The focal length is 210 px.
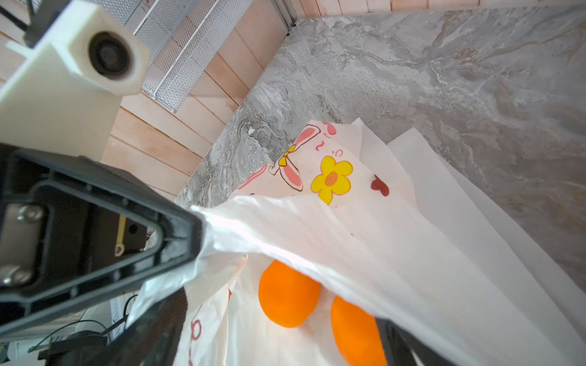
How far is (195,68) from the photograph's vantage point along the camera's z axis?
0.41 meters

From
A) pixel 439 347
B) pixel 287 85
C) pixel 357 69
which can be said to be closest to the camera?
pixel 439 347

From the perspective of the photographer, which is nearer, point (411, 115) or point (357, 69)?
point (411, 115)

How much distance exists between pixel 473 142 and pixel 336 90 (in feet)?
0.71

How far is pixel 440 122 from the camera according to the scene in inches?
10.02

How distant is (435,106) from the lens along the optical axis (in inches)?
10.42

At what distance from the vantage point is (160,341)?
7.7cm

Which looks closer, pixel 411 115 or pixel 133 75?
pixel 133 75

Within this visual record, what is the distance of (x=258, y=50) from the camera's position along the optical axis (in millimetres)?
553

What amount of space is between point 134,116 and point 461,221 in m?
0.61

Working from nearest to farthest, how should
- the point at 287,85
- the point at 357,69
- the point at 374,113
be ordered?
1. the point at 374,113
2. the point at 357,69
3. the point at 287,85

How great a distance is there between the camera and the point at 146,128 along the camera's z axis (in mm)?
495

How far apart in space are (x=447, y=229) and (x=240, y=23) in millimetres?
566

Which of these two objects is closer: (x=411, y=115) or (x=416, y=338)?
(x=416, y=338)

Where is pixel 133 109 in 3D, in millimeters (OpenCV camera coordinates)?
(-333, -150, 462)

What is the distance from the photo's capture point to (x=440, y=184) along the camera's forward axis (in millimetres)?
231

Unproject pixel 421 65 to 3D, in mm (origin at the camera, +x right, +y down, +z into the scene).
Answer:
(205, -157, 299)

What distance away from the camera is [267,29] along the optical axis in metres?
0.54

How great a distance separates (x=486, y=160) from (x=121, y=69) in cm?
32.2

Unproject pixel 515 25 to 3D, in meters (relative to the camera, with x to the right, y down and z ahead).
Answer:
(0.287, -0.176, 0.251)

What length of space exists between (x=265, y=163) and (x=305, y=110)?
12.5 cm

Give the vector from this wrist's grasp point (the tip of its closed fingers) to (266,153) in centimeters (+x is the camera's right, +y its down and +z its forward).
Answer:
(-3.1, -10.1, 32.2)

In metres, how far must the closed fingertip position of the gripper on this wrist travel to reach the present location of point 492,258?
0.22

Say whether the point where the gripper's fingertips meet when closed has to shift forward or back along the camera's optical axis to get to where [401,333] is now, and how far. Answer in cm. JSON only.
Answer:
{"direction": "back", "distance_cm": 2.1}

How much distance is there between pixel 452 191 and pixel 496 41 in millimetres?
195

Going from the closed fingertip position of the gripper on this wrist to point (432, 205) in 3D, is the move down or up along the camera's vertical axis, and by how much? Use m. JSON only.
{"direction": "up", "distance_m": 0.025}

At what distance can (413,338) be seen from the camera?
6.8cm
